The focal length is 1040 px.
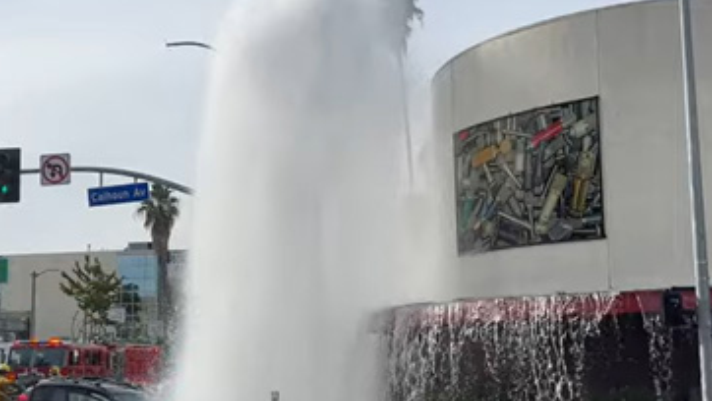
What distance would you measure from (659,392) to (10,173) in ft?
48.2

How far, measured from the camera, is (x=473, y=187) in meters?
20.8

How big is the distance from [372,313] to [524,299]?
4832mm

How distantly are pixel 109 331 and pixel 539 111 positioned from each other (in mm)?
52474

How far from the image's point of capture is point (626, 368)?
17787mm

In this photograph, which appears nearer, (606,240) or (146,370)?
(606,240)

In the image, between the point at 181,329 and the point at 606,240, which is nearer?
the point at 606,240

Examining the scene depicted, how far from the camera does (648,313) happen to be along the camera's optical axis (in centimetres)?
1636

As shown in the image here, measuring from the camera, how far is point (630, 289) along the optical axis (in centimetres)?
1749

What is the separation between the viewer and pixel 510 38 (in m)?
20.1

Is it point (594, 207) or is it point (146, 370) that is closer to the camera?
point (594, 207)

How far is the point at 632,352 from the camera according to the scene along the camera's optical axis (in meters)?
17.8

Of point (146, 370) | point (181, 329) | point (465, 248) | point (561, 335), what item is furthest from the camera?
point (146, 370)

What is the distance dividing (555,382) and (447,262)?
4.93 metres

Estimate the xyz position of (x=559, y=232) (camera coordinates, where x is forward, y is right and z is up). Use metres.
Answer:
(18.88, 3.73, -0.59)

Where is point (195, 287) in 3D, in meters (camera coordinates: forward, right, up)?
(23.77, -3.63, -1.99)

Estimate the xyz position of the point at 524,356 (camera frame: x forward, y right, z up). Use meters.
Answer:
(17.91, 2.92, -2.72)

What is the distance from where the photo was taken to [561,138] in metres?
19.0

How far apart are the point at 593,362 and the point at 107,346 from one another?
77.6 ft

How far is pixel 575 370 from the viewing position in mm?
17551

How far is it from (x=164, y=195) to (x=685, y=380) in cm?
4304

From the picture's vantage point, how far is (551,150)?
19.2 meters

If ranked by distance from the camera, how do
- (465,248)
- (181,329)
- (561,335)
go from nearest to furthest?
(561,335) → (465,248) → (181,329)
